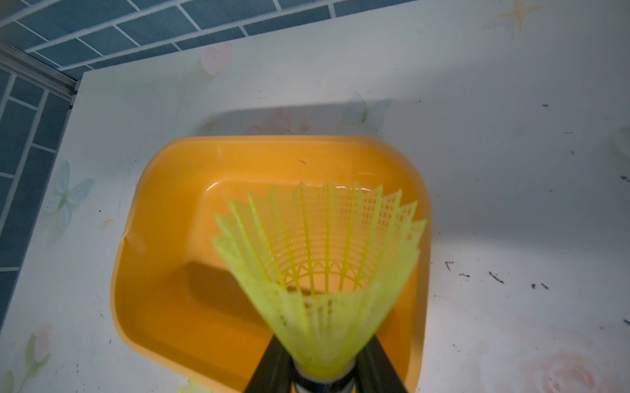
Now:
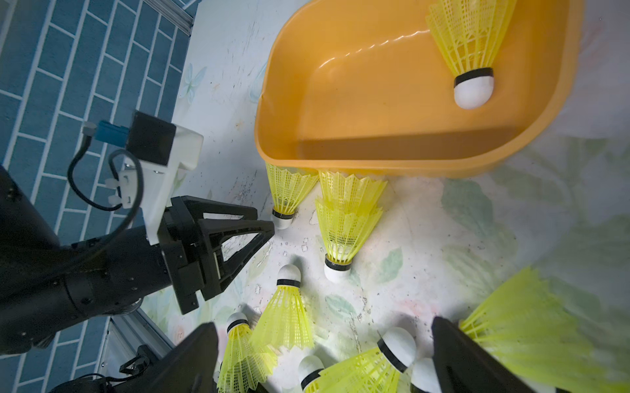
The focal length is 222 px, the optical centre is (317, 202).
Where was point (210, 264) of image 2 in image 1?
moved
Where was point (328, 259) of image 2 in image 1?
out of view
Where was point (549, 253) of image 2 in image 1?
out of view
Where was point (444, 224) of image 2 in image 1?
out of view
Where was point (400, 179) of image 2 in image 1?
out of view
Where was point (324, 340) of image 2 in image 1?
out of view
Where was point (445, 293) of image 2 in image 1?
out of view
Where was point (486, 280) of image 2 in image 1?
out of view
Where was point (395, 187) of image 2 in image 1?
out of view
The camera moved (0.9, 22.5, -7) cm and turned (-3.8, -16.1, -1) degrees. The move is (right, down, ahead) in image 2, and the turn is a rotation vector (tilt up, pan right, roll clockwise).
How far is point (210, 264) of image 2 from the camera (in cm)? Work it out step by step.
Same point in image 1: it moved, so can't triangulate
Estimated depth ≈ 20.2 cm
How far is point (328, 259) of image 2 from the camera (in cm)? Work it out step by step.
Same point in image 1: out of view, so can't triangulate
Estimated depth ≈ 21.4 cm
